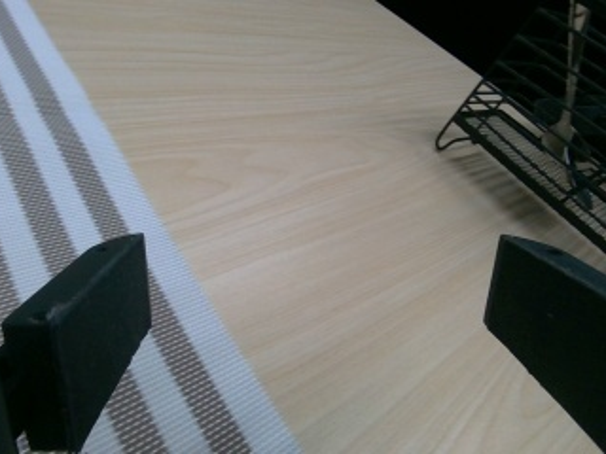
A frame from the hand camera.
**Question:** Guess how far the point at 508,210 is from the lens.
**Answer:** About 313 millimeters from the camera.

**Question:** Along the viewing direction, how far away is the point at 91,154?
**Answer:** 192 millimeters or so.

**Question:** What distance is there between the point at 267,44 and the point at 91,154?
**Answer:** Somewhere around 222 millimeters.

**Question:** Please determine how far apart the point at 108,40 and the point at 508,210 are.
**Answer:** That's roughly 308 millimeters.

**Question:** camera to the point at 328,233 distance pls
**Answer:** Roughly 219 millimeters.

**Question:** Along the viewing direction, how far away is the point at 177,122?
**Answer:** Looks like 235 millimeters.

**Question:** Which is closest to the camera between the point at 349,341 and the point at 108,40?
**Answer:** The point at 349,341 is in front.

